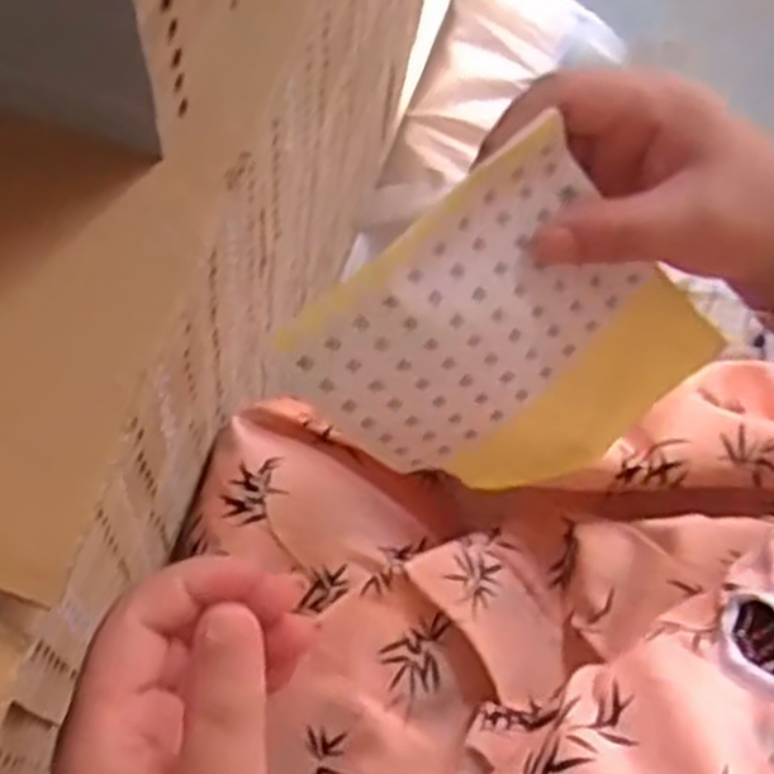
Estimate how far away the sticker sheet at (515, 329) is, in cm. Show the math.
Endpoints: (313, 410), (591, 181)
Physical span ≈ 13.2 cm
Span in the image = sqrt((591 - 313)^2 + (410 - 181)^2) = 360 px
Focal length ≈ 1000 px
Distance from the camera = focal length * physical span / span in the image = 1000 * 13.2 / 360 = 36.7 cm
